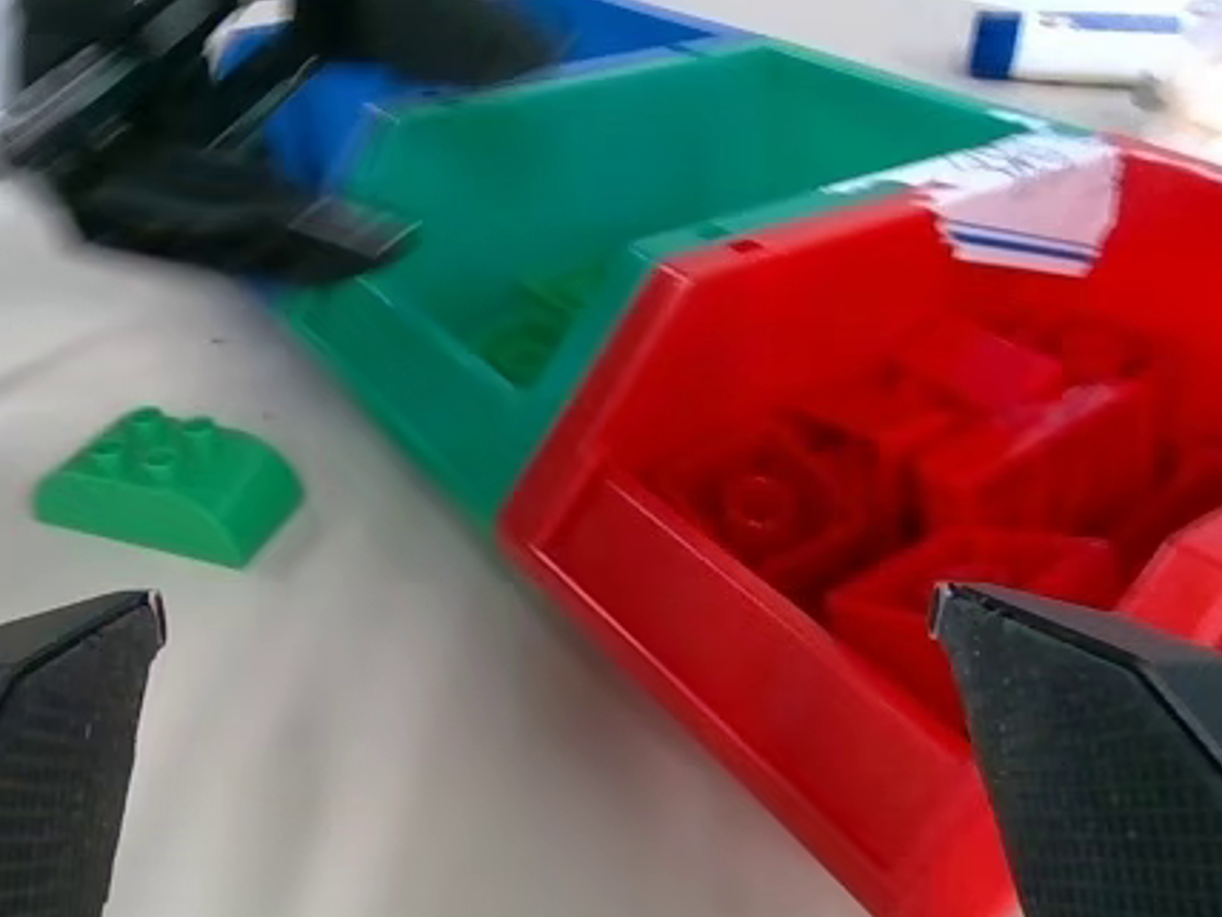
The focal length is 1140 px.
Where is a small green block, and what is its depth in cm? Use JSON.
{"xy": [187, 487], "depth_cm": 27.2}
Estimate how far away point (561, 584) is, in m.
0.22
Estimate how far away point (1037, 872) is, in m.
0.09
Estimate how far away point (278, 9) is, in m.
0.28
